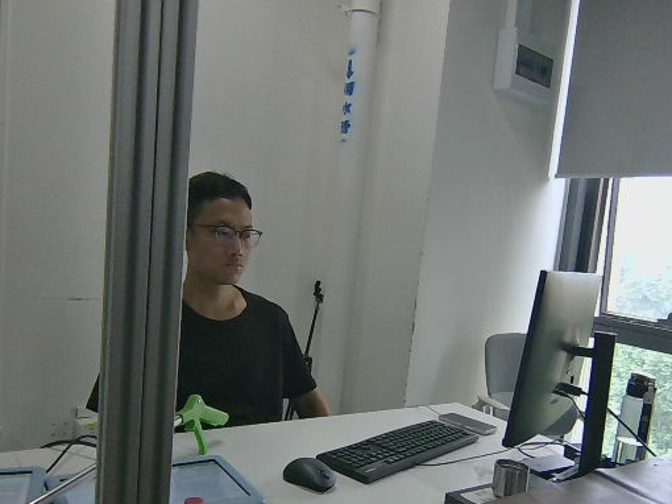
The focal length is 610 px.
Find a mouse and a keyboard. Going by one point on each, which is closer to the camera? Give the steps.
Mouse: pixel (310, 474), depth ≈ 114.2 cm
Keyboard: pixel (381, 455), depth ≈ 129.6 cm
Compare the depths: 114.2 < 129.6
Answer: mouse
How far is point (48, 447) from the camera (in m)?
1.192
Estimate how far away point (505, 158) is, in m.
2.677
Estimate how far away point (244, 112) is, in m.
2.597
